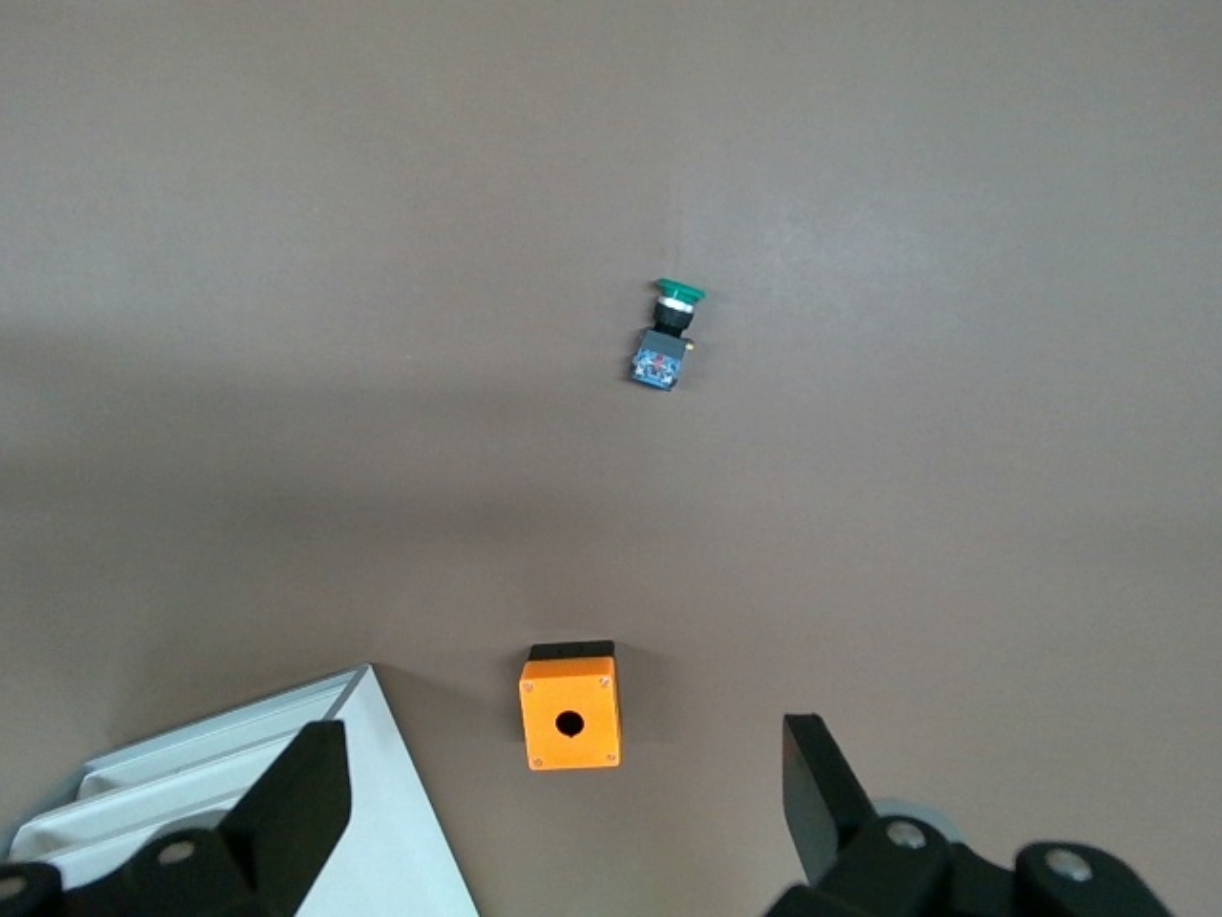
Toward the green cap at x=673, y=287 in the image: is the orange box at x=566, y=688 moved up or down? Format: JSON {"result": "up"}
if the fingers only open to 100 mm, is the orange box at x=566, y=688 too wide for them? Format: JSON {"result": false}
